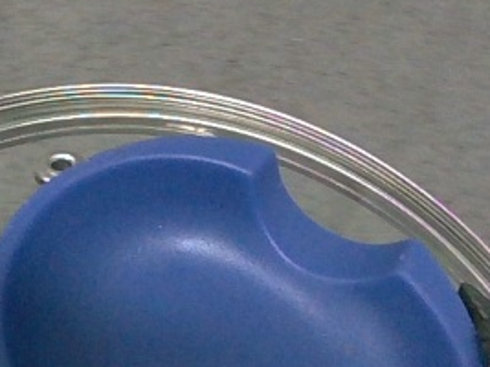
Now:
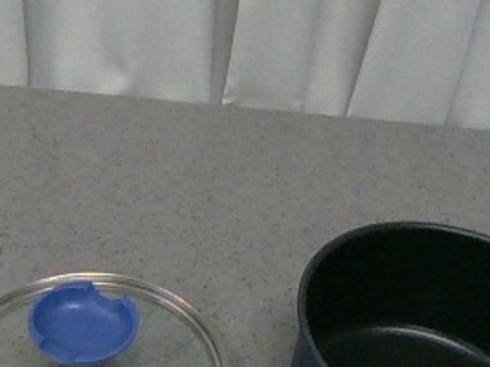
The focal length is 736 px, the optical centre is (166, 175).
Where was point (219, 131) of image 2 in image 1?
out of view
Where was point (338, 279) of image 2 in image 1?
out of view
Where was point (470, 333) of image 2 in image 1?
out of view
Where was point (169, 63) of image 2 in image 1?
out of view
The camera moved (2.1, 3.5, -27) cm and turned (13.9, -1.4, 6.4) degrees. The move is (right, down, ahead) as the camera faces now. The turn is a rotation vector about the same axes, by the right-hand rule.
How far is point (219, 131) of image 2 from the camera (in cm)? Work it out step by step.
Same point in image 1: out of view, so can't triangulate
Depth by eye ~ 69.7 cm
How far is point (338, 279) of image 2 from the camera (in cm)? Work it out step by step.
Same point in image 1: out of view, so can't triangulate
Depth by eye ~ 44.0 cm
